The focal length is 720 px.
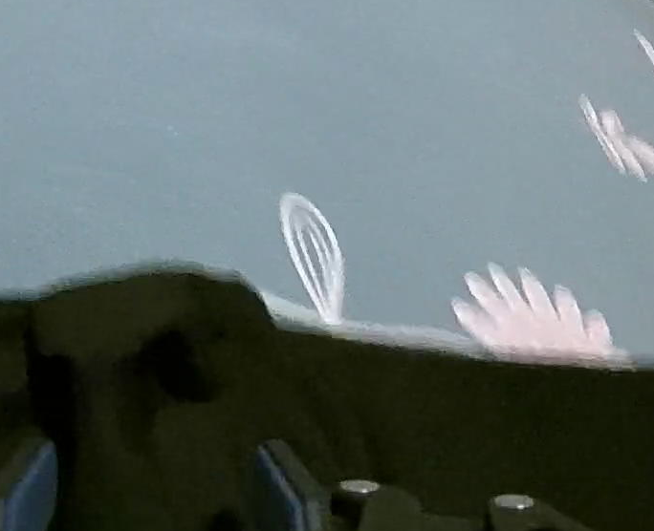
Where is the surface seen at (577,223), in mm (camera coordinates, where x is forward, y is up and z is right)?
(448, 28, 166)

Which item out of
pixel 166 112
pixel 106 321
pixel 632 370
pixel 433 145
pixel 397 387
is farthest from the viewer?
pixel 433 145

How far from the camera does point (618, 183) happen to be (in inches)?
20.42

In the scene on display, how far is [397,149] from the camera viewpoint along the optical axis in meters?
0.39

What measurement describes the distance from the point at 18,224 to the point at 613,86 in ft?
1.93

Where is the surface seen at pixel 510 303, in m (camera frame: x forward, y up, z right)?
(0.362, -0.019, 0.096)

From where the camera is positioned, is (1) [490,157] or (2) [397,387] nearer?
(2) [397,387]

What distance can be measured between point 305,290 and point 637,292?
266 millimetres

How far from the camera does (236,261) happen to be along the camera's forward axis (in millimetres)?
280

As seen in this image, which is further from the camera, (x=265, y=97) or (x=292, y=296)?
(x=265, y=97)

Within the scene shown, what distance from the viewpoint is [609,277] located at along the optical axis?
1.423 feet

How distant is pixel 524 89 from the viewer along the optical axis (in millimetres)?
521

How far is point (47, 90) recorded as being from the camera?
28.3 centimetres

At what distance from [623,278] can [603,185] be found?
0.09 m

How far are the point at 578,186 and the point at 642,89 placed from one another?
0.972 feet

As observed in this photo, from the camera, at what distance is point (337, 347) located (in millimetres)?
253

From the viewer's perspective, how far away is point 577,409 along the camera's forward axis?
31.8 centimetres

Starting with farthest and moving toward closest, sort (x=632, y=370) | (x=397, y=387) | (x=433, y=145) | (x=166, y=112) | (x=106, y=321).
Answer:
(x=433, y=145), (x=632, y=370), (x=166, y=112), (x=397, y=387), (x=106, y=321)

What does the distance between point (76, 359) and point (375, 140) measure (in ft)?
0.78

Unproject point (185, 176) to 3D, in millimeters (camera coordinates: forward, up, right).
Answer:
(293, 38, -58)

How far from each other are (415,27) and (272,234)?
26.0cm

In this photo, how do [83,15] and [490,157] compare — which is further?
[490,157]

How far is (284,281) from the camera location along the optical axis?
0.938ft
